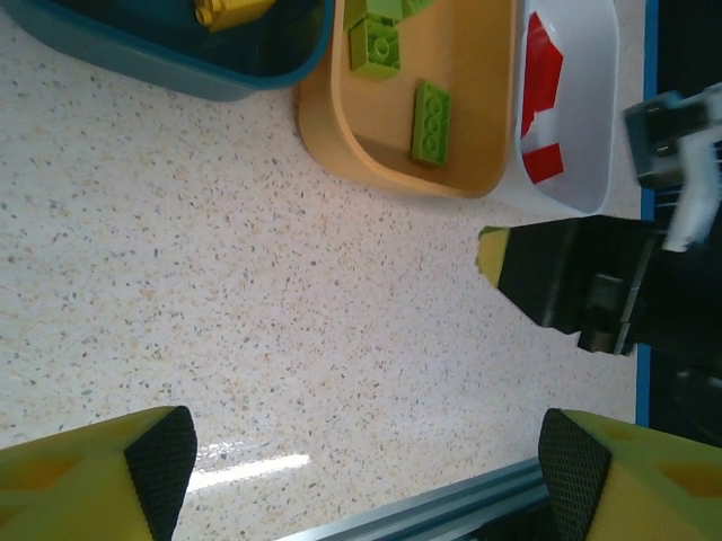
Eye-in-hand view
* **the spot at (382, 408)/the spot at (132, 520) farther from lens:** The spot at (382, 408)
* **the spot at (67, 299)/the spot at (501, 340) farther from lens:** The spot at (501, 340)
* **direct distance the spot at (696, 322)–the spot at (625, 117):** 103 millimetres
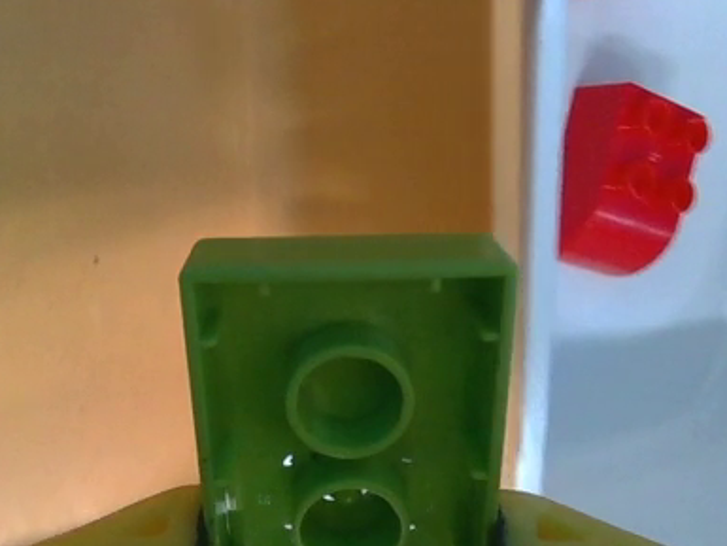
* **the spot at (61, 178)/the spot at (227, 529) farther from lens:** The spot at (61, 178)
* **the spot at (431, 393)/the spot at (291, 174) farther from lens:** The spot at (291, 174)
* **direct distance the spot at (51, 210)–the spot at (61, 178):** 6 millimetres
